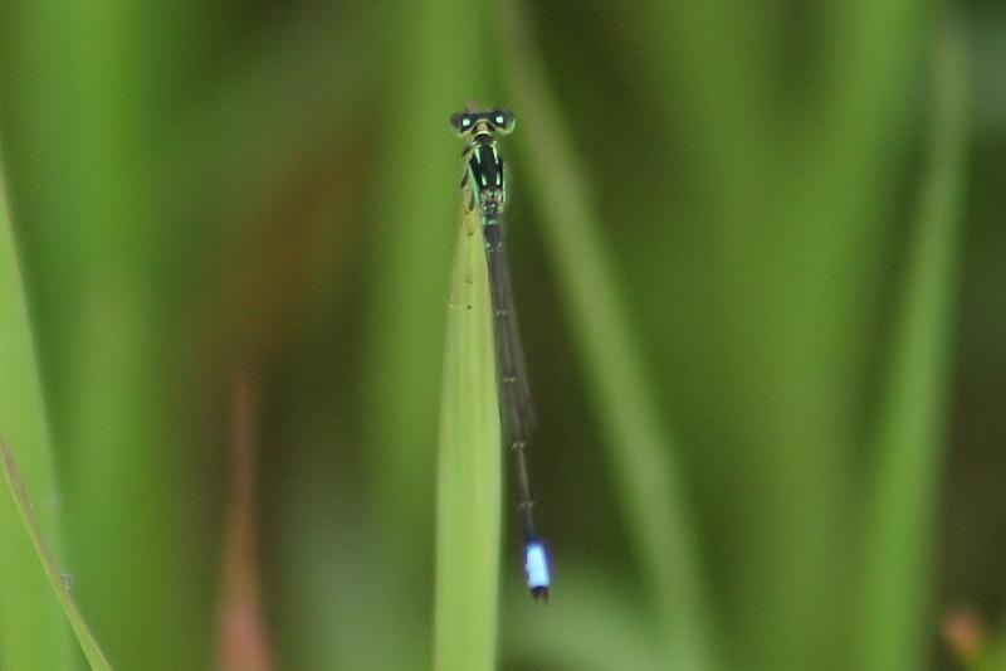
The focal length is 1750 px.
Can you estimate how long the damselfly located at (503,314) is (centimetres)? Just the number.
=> 3.2
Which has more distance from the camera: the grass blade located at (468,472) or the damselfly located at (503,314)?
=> damselfly
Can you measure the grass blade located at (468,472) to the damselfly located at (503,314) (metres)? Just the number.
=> 0.030
